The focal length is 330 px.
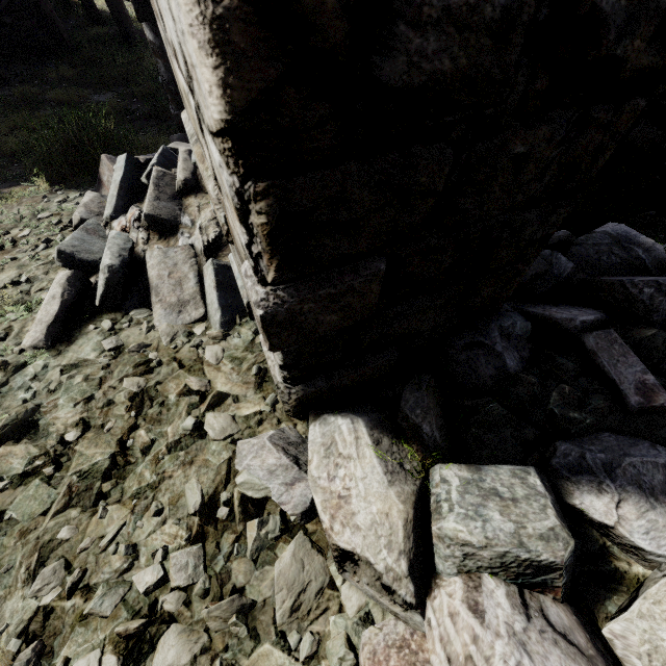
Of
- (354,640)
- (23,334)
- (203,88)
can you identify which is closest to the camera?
(203,88)

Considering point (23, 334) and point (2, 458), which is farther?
point (23, 334)

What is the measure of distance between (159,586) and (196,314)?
171 centimetres

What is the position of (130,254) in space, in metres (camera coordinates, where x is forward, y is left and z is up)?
(2.76, 1.68, 0.65)

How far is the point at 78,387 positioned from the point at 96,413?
28cm

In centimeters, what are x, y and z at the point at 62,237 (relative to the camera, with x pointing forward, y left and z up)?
(350, 284, 100)

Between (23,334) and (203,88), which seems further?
(23,334)

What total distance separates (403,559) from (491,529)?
347 millimetres

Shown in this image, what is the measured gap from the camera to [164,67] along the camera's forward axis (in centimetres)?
457

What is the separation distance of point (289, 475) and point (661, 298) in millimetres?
2119

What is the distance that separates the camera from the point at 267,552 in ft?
4.97

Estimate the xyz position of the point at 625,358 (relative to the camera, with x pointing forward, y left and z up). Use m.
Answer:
(1.63, -1.43, -0.12)

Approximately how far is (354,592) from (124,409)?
5.34 ft

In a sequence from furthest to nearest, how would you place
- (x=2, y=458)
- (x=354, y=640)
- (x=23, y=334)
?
1. (x=23, y=334)
2. (x=2, y=458)
3. (x=354, y=640)

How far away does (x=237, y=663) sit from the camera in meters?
1.26

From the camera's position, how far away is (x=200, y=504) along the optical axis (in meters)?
1.62

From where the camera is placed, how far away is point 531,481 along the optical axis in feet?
4.12

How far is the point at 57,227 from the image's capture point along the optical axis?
3676 millimetres

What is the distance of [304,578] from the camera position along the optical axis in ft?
4.67

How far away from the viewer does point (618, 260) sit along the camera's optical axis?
87.9 inches

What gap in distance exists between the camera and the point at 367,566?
51.4 inches

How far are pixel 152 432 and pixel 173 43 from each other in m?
1.81

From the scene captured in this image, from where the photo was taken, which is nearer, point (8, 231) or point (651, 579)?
point (651, 579)
